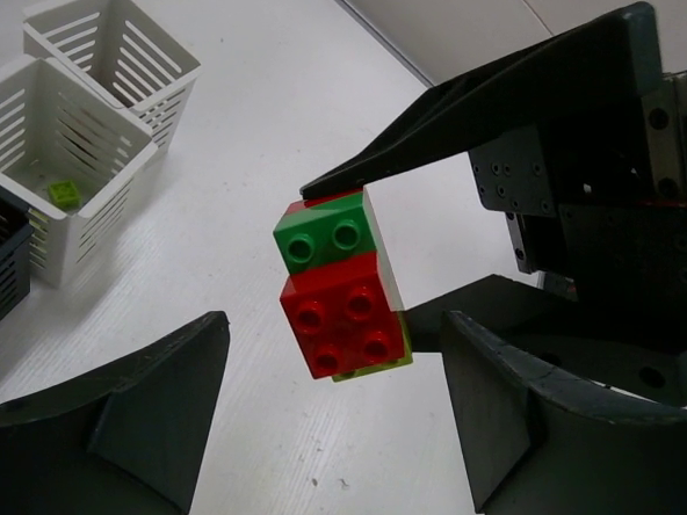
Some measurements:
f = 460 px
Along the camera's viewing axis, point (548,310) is 17.1 cm out.
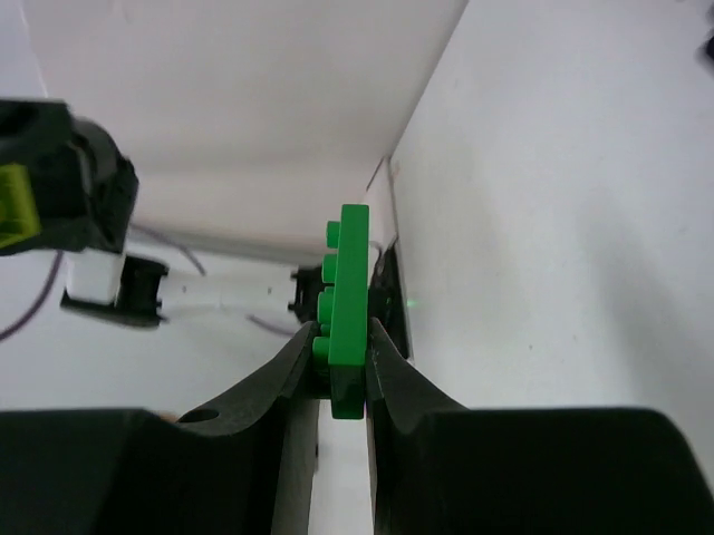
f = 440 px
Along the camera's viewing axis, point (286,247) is 99.6 cm out.
